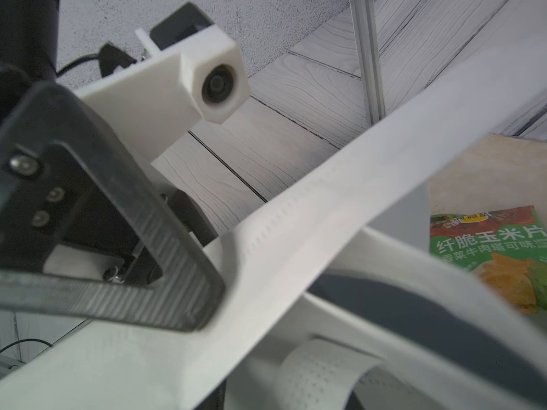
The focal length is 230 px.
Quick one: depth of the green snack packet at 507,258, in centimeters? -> 22.9 cm, roughly.
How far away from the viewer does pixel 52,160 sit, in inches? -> Estimated at 2.6 in.
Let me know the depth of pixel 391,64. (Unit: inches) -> It's roughly 20.7 in from the lens.
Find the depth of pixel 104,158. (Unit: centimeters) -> Somewhere near 6.6 cm.
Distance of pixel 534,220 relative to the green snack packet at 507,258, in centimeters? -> approx 5.7 cm
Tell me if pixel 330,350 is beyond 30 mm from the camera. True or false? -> true
